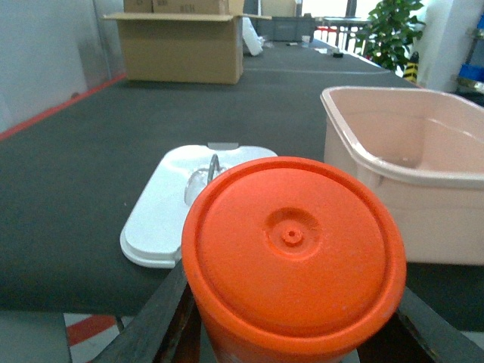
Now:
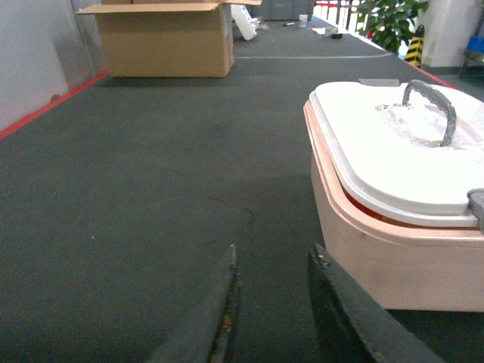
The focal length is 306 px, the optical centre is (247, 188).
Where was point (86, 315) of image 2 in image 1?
[126, 263]
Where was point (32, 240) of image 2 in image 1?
[68, 205]
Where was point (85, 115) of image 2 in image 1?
[106, 110]
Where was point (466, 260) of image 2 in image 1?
[470, 204]
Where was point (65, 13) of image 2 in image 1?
[89, 19]
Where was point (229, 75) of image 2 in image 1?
[239, 83]
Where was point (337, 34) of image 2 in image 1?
[339, 53]
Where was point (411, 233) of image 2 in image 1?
[425, 172]
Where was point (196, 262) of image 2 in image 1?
hidden
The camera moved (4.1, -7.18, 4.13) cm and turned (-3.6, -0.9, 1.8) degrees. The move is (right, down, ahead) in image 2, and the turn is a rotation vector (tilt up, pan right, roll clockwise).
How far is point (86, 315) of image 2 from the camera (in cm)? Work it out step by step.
In image 1: (126, 263)
Lens distortion: small
Corrected for the turn = (126, 263) rotated by (3.6, 0.9, -1.8) degrees = (135, 246)
Shift in y = 246 − 315 = -69 px
Pixels from centre = 246 − 188 = 58 px
Depth = (focal length × move down − pixels from centre × move ahead) ÷ shift = (306 × (-7.18) − 58 × 4.13) ÷ (-69) = (-2197.08 − 239.54) ÷ (-69) = -2436.62 ÷ (-69) = 35.3 cm
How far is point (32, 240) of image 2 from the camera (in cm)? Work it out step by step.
In image 1: (68, 205)
Lens distortion: small
Corrected for the turn = (68, 205) rotated by (3.6, 0.9, -1.8) degrees = (75, 191)
Shift in y = 191 − 240 = -49 px
Pixels from centre = 191 − 188 = 3 px
Depth = (focal length × move down − pixels from centre × move ahead) ÷ shift = (306 × (-7.18) − 3 × 4.13) ÷ (-49) = (-2197.08 − 12.39) ÷ (-49) = -2209.47 ÷ (-49) = 45.1 cm
